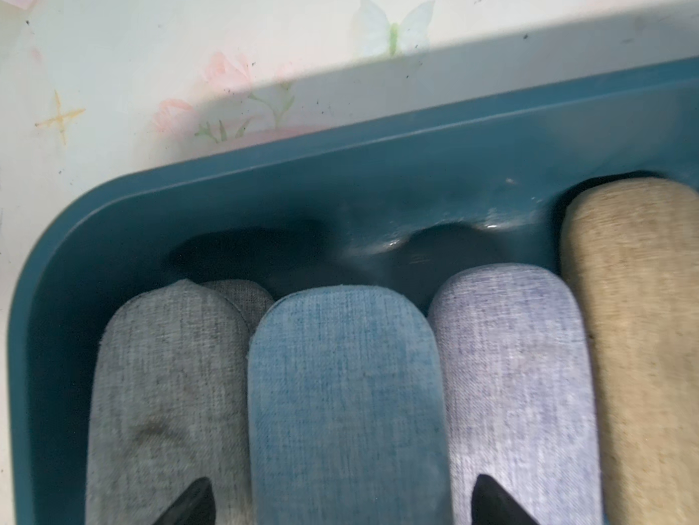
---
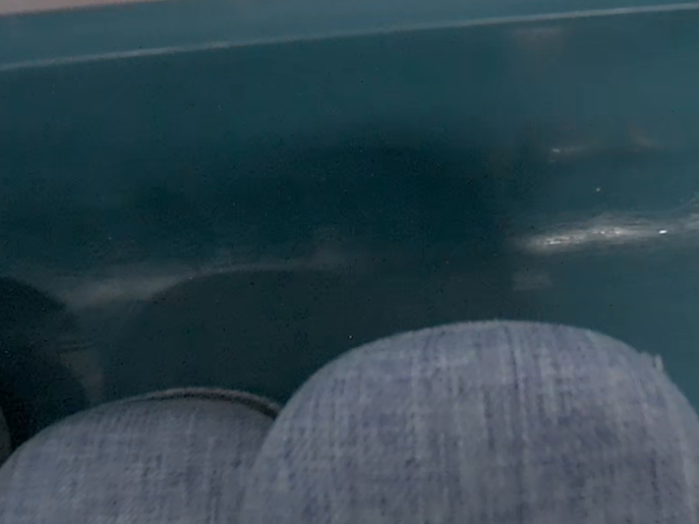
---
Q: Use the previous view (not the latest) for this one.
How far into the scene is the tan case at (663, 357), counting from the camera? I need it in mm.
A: 127 millimeters
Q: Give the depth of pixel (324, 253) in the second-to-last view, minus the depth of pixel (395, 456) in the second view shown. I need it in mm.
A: 93 millimeters
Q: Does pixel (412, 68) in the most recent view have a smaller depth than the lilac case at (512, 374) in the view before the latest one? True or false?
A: true
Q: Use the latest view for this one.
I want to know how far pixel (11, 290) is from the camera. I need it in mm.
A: 163 millimeters
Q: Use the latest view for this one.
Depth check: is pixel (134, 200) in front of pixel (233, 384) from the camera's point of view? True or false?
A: true
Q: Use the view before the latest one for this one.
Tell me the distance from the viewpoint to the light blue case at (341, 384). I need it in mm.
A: 93 millimeters
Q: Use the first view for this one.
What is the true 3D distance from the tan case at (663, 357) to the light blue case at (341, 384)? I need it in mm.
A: 125 millimeters
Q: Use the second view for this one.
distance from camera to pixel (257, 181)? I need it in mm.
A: 128 millimeters
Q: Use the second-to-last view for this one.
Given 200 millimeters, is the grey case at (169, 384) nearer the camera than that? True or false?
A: true
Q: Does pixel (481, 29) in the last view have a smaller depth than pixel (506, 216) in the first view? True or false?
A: true
